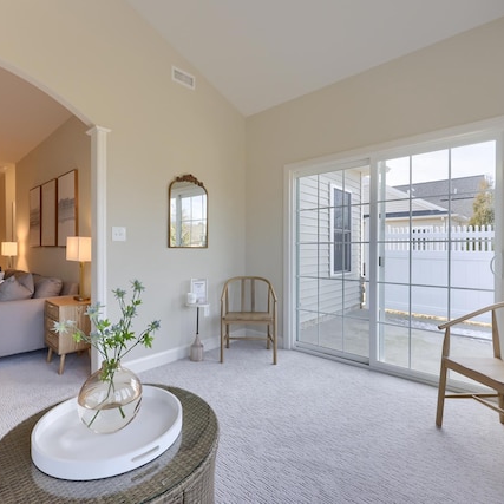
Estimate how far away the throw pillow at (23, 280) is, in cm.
384.6
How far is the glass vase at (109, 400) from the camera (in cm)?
120.9
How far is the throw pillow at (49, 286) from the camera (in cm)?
370.1
